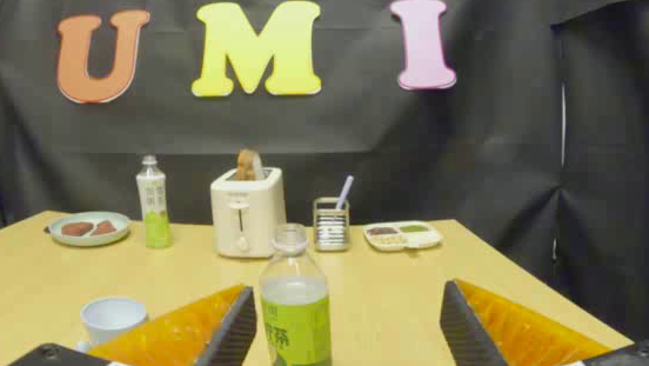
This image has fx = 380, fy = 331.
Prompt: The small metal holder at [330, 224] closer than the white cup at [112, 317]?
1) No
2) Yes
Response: 1

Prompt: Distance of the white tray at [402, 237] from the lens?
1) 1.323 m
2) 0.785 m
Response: 2

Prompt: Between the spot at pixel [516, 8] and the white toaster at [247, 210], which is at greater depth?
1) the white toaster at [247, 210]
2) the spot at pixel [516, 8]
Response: 2

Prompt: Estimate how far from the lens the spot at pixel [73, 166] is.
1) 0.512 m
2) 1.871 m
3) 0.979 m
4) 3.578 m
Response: 3

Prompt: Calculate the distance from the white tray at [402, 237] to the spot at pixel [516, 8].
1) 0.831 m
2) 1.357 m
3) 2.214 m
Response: 1

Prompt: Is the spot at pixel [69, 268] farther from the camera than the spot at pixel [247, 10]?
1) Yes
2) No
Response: 2

